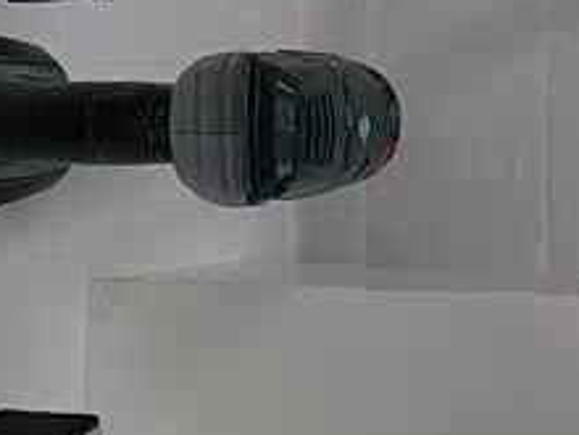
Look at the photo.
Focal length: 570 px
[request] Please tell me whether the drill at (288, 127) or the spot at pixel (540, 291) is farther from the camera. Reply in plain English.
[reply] Of the pair the drill at (288, 127) and the spot at pixel (540, 291), the one farther out is the spot at pixel (540, 291).
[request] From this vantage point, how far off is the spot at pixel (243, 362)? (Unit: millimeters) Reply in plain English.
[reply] The spot at pixel (243, 362) has a depth from the camera of 327mm.
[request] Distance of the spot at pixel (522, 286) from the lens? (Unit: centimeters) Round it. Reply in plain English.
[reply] In camera coordinates, the spot at pixel (522, 286) has a depth of 34cm.
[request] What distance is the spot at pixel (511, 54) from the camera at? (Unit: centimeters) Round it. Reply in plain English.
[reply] Along the camera's viewing axis, the spot at pixel (511, 54) is 86cm out.
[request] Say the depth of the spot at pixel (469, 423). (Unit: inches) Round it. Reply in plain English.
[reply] Along the camera's viewing axis, the spot at pixel (469, 423) is 12in out.
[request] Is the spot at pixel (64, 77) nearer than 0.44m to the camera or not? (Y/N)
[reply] Y
